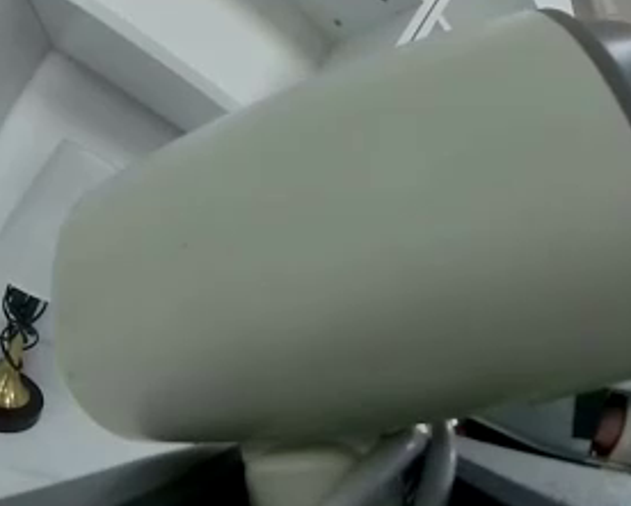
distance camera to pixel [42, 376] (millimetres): 466
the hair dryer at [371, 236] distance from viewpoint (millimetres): 54
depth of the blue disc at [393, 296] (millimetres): No blue disc in this image
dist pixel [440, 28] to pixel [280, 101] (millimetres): 527
